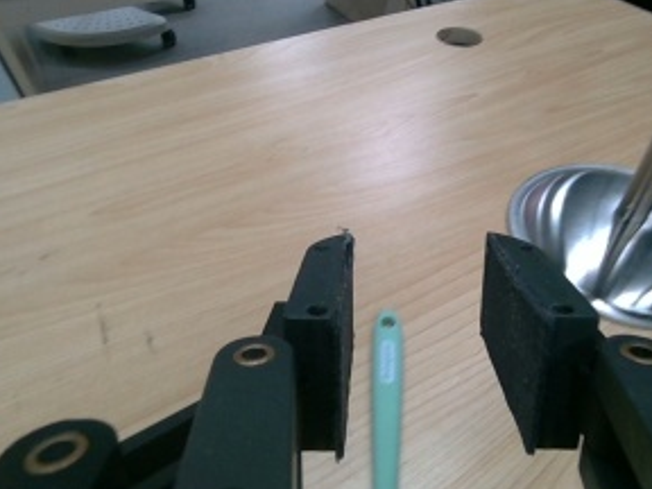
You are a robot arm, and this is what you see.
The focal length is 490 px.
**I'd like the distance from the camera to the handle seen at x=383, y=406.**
About 23.0 cm.

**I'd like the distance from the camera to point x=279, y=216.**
About 33.4 cm.

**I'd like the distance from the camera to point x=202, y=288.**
About 29.3 cm.

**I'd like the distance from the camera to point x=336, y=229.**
About 32.3 cm.

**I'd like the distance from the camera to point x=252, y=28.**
About 192.4 cm.

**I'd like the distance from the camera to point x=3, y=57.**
About 124.7 cm.

